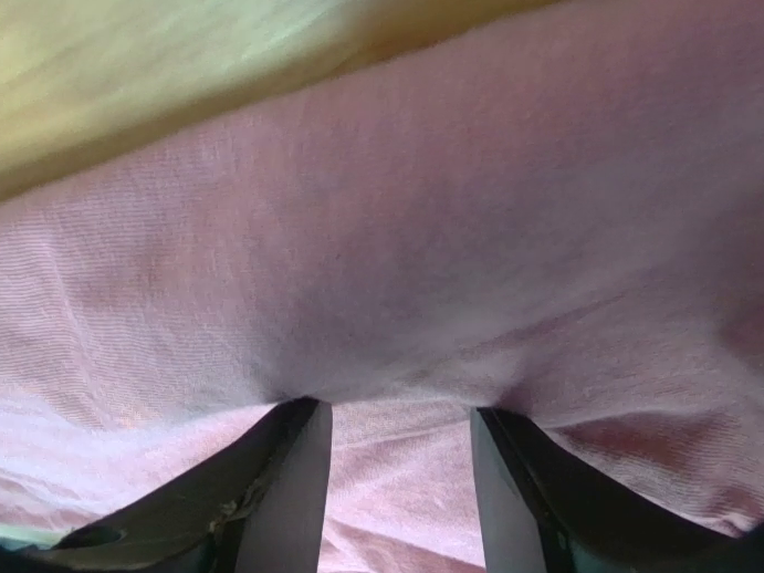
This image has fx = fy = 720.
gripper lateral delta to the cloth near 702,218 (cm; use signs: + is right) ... 4.1
